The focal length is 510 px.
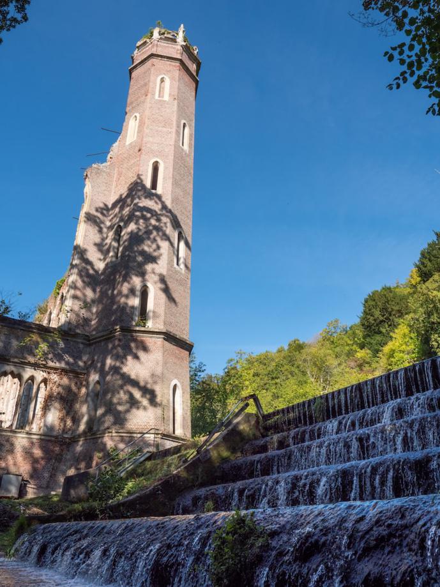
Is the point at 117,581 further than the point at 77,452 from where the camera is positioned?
No

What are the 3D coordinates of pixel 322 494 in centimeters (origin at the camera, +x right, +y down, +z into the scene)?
(143, 279, 714)

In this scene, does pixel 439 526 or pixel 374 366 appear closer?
pixel 439 526

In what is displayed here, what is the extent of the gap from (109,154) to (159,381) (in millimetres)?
14492

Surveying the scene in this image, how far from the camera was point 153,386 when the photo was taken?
19.2 metres

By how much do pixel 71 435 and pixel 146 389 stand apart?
372 centimetres

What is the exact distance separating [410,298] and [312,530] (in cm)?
3580

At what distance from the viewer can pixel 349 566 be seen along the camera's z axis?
3969 mm

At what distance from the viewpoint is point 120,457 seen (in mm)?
16766

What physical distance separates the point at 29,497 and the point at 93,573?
12884 mm

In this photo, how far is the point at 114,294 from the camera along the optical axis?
21688mm

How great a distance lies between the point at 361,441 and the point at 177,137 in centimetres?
1990

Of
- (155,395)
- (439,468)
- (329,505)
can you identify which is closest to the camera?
(329,505)

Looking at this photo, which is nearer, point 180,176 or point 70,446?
point 70,446

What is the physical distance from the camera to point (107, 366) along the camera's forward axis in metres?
20.0

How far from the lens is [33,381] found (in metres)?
20.4

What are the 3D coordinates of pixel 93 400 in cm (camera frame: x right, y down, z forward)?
(-496, 421, 2012)

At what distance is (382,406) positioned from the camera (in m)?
10.2

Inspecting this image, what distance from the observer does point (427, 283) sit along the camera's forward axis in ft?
107

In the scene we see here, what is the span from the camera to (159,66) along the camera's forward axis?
26.8 metres

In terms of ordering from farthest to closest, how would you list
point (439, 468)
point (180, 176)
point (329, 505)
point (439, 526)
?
point (180, 176) → point (439, 468) → point (329, 505) → point (439, 526)

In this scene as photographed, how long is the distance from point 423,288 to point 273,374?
21.5m

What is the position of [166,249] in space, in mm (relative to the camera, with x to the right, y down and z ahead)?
(-2328, -1912, 22266)
